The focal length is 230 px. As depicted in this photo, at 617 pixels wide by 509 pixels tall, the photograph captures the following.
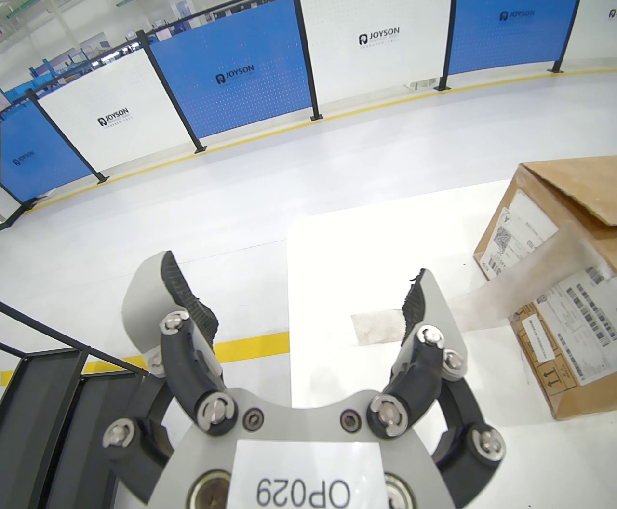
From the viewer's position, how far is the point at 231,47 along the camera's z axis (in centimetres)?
207.6

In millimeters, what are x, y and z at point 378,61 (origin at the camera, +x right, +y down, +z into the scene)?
(830, -2017, 2260)

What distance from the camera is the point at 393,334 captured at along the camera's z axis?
32.7 cm

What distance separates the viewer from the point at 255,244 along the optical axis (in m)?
1.48

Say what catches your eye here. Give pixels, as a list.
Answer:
- box (553, 296)

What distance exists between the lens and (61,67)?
6.648ft

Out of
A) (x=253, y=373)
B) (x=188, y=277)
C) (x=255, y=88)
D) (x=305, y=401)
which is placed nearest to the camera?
(x=305, y=401)

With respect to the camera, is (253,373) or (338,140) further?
(338,140)

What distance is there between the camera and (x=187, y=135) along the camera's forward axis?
261.7 centimetres

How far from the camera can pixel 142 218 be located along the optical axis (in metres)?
1.98

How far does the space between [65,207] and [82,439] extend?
283.3cm

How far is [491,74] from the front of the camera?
240.0 centimetres

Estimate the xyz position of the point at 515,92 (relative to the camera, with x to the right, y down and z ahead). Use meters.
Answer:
(2.267, -1.726, 2.170)

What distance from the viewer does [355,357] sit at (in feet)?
1.04

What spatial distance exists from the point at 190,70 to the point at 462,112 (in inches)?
105.19

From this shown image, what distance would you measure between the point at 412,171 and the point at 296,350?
170.8 cm

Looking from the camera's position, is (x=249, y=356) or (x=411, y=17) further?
(x=411, y=17)

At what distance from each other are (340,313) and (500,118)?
265.8cm
